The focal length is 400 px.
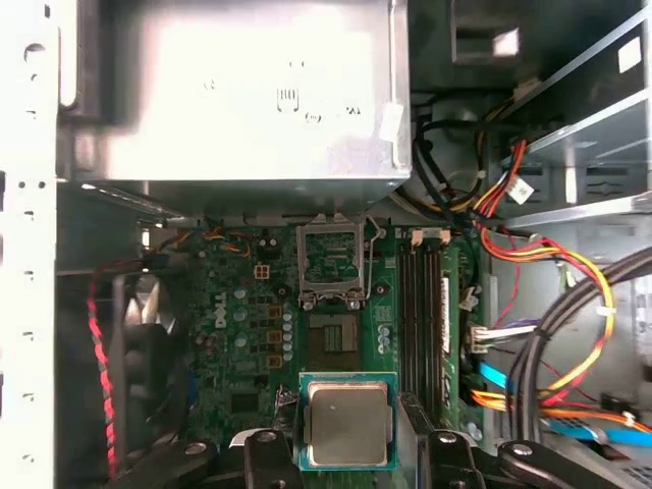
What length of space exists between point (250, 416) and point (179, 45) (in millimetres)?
253

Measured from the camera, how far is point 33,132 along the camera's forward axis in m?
0.148

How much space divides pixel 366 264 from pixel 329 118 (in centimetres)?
15.9

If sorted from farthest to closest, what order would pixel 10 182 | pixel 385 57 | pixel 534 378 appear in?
1. pixel 534 378
2. pixel 385 57
3. pixel 10 182

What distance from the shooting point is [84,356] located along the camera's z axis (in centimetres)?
16.4

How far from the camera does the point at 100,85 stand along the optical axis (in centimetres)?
15.7

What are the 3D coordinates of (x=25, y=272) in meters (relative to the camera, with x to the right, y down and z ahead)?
(-0.111, 0.008, 0.147)

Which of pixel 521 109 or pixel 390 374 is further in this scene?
pixel 521 109

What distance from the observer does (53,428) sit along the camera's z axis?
5.79 inches

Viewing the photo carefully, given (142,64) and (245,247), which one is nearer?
(142,64)

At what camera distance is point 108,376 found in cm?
15.4

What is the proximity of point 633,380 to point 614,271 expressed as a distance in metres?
0.169

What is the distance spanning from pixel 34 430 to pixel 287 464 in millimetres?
109

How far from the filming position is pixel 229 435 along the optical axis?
303mm

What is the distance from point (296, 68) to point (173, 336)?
6.79 inches

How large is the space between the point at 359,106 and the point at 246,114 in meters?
0.048

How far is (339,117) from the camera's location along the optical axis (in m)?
0.170

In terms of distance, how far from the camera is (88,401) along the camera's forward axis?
164 mm

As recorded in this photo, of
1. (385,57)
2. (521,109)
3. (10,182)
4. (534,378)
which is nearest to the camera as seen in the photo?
(10,182)

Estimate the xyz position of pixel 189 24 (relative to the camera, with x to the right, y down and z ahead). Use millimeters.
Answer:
(-57, -94, 167)

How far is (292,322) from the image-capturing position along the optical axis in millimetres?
307

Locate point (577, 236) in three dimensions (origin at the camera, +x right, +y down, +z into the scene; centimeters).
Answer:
(17.7, -0.9, 28.2)
